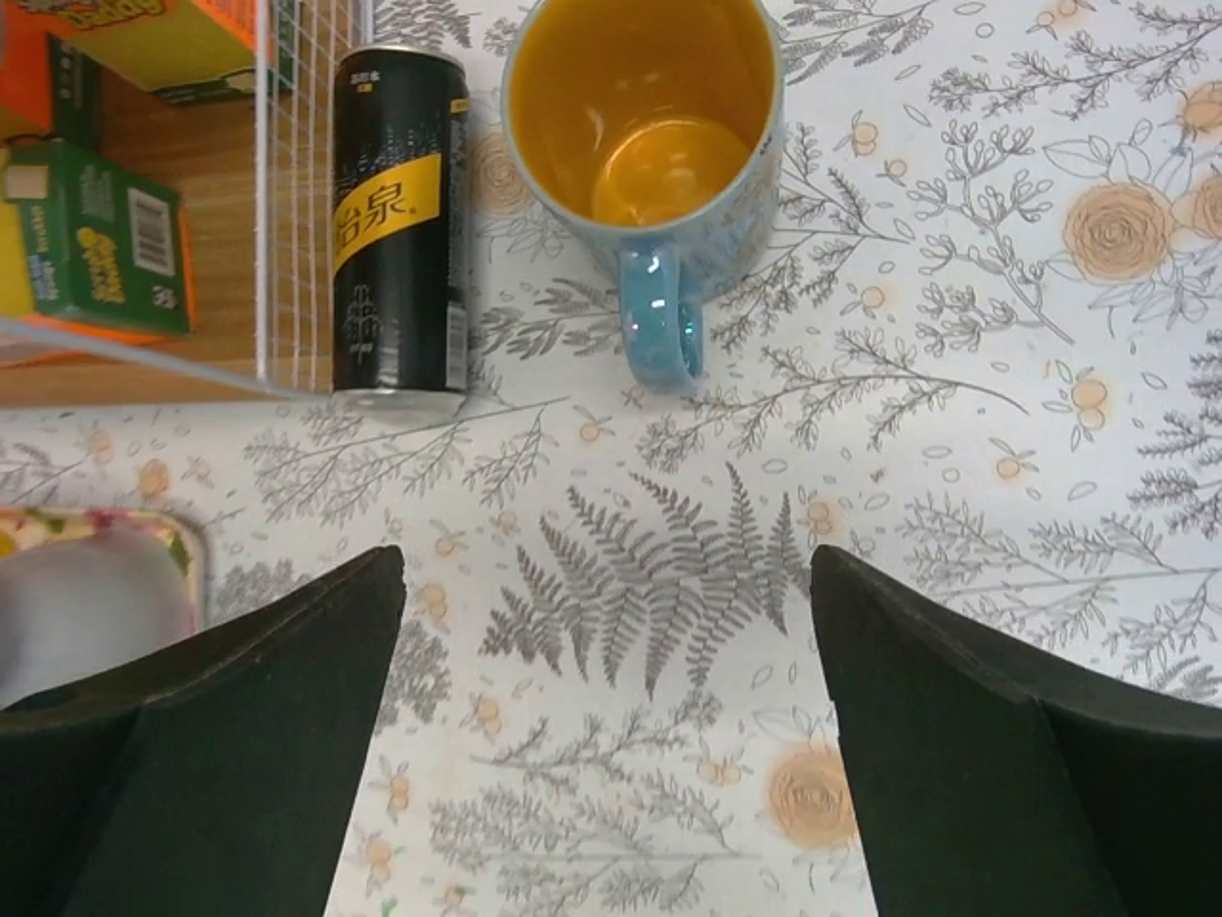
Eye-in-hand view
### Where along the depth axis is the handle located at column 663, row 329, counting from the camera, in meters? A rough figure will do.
Approximately 0.23 meters.

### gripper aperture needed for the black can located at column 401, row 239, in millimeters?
Approximately 54 millimeters.

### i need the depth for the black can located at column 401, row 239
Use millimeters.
Approximately 298 millimeters.

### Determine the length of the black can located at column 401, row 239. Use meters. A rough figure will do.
Approximately 0.15 meters.

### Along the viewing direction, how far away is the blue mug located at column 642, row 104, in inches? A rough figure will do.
Approximately 12 inches.

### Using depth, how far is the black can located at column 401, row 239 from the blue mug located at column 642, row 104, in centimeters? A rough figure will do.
Approximately 11 centimeters.

